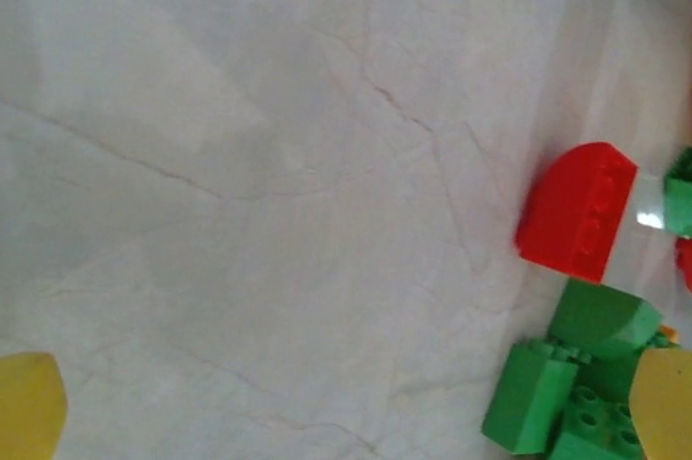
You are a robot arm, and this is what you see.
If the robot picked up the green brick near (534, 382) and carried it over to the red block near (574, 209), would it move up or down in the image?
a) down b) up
b
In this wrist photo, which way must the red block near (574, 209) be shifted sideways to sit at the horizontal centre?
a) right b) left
b
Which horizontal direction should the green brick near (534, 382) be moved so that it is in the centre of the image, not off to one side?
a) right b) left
b
